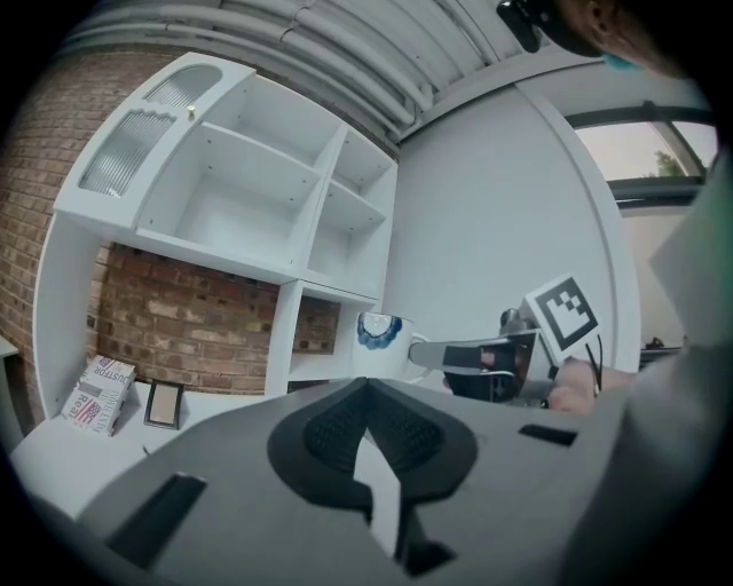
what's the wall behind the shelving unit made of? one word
Brick
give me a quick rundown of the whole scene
Fisheye view of a room with a white hutch, mostly empty shelves and a ribbed-glass door, against a brick wall. A white mug with a blue pattern is near a second gripper-like device carrying a square marker, with a person's hand beside it. A box with printed text and a small dark-framed item sit on the white surface at lower left, and there's a window on the right.
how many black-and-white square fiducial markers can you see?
There is one marker visible.
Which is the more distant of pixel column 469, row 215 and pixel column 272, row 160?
Pixel column 469, row 215
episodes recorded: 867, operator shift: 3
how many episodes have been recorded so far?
867 episodes
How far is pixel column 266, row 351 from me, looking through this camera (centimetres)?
62.5 centimeters
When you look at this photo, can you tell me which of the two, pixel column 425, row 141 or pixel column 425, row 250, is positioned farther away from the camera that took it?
Pixel column 425, row 141
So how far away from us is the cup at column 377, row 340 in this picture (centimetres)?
18.6 centimeters
